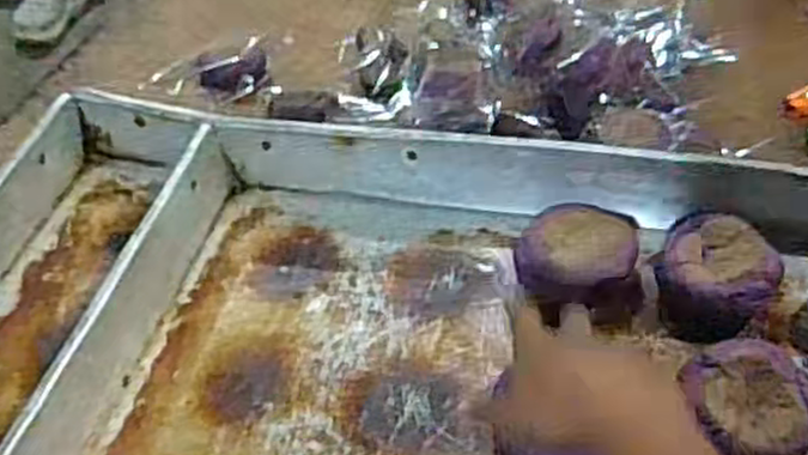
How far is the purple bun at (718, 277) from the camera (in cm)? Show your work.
Endpoints: (653, 272), (784, 272)
Physical size ≈ 9.2 cm
Size in pixels = 784 - 653 = 131 px
Focal length ≈ 890 px
Depth = focal length · physical size / size in pixels = 890 · 9.2 / 131 = 62.5 cm
